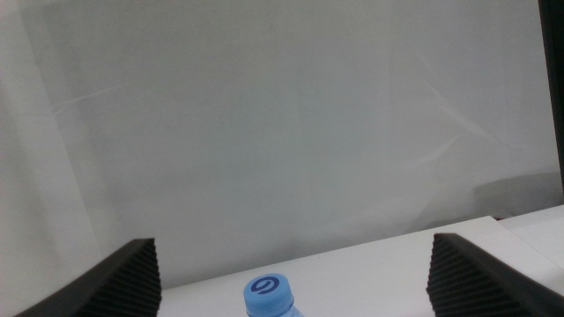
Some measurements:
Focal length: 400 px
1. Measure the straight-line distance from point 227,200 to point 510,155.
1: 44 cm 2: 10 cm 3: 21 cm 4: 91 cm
1
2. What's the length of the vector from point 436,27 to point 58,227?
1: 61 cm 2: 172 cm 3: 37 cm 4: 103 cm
1
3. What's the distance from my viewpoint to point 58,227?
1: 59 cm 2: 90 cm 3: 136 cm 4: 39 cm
1
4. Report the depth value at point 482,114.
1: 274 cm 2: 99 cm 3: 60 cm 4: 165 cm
3
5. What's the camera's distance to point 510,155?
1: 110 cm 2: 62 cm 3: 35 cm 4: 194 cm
2
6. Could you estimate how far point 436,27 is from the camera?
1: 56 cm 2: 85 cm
1
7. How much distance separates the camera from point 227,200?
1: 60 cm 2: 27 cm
1
